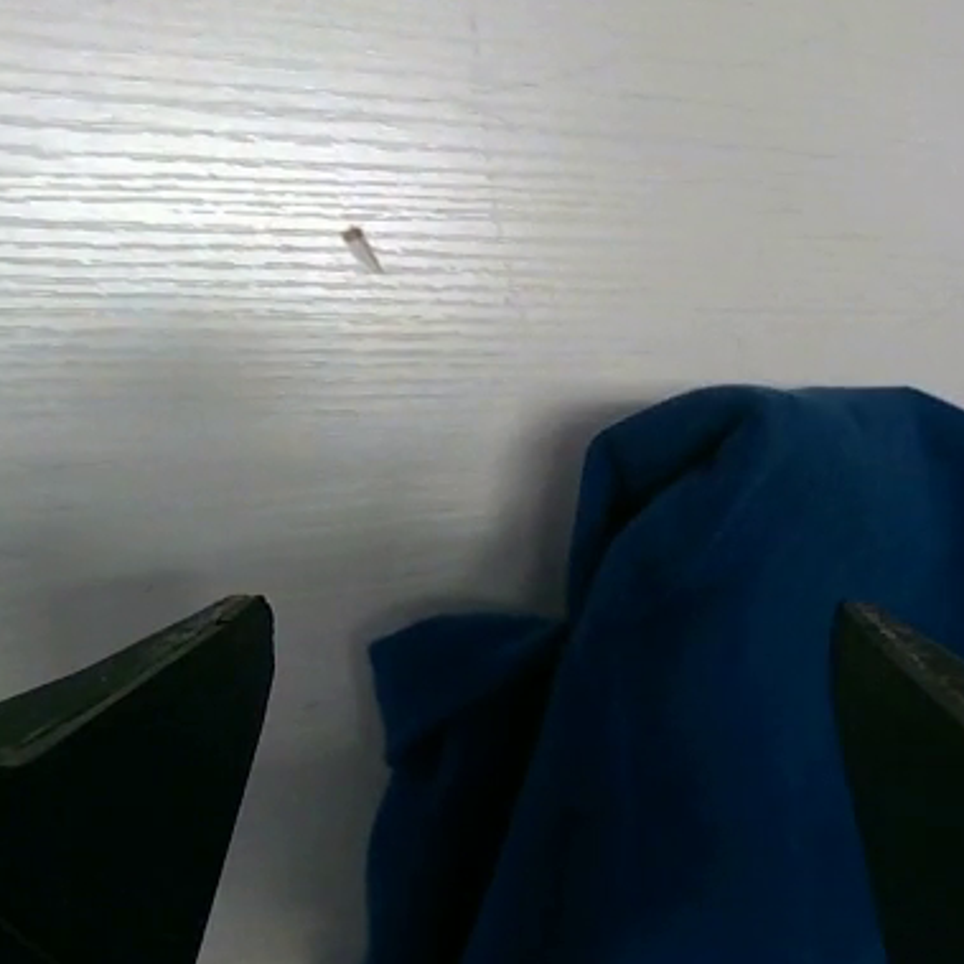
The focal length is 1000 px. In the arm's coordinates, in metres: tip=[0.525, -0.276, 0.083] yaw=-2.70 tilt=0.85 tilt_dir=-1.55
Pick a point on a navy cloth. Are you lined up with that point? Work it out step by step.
Navy cloth: at (626, 919)
Spot straight below the gripper: (436, 558)
Gap right in the image ≈ 0.033 m
Gap up in the image ≈ -0.076 m
Image right, in the arm's axes = (cos(yaw), sin(yaw)) = (cos(-2.70), sin(-2.70)) = (-0.904, -0.427)
Image up, in the arm's axes = (-sin(yaw), cos(yaw)) = (0.427, -0.904)
Move = gap right × image right + gap up × image up = 0.033 × (-0.904, -0.427) + (-0.076) × (0.427, -0.904) = (-0.062, 0.055) m
Goal = tip + move = (0.525, -0.276) + (-0.062, 0.055) = (0.463, -0.221) m
Length of the move = √((-0.062)² + 0.055²) = 0.083 m
Lined up (within 0.02 m)? 0.083 ≥ 0.02, so no
